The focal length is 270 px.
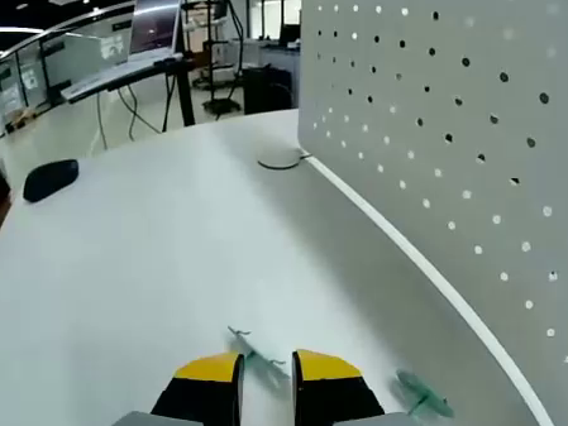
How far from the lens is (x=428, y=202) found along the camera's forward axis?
0.568ft

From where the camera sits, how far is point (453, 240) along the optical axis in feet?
0.52

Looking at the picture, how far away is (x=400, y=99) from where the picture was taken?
16.8 cm

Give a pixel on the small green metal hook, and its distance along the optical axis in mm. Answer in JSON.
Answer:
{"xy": [258, 353], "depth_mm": 132}

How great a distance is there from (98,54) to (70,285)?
263.50 inches

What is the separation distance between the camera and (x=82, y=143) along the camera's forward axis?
2.58 metres

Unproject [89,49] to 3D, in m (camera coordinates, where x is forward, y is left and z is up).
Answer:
(3.915, 4.217, 3.756)

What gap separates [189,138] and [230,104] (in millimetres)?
2929

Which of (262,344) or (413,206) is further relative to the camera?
(413,206)

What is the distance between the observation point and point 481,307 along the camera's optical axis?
139 millimetres

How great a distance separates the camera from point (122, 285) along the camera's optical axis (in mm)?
167

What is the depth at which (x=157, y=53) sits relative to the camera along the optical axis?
1.628 ft

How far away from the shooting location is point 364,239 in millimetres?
215

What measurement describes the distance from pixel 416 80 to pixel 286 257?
0.523 ft

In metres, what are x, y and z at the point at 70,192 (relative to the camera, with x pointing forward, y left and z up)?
(0.264, 0.274, 0.031)

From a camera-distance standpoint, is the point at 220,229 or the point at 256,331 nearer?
the point at 256,331

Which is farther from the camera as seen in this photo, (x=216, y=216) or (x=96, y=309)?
(x=216, y=216)

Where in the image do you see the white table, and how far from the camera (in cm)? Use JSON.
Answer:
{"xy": [113, 282], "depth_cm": 16.8}

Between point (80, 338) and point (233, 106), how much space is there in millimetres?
3195
